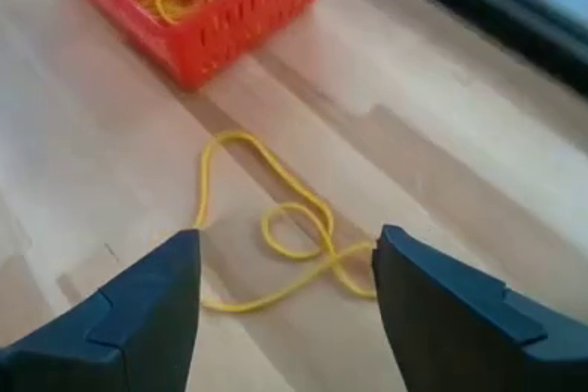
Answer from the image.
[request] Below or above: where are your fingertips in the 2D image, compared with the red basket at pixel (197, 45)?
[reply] below
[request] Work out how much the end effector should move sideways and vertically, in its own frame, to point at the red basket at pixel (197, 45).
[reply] 3.3 centimetres left and 3.1 centimetres up
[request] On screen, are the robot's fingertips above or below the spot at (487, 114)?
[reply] below
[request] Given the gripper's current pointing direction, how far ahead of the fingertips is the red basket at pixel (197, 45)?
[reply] 11.8 centimetres
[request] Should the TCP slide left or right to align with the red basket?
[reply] left
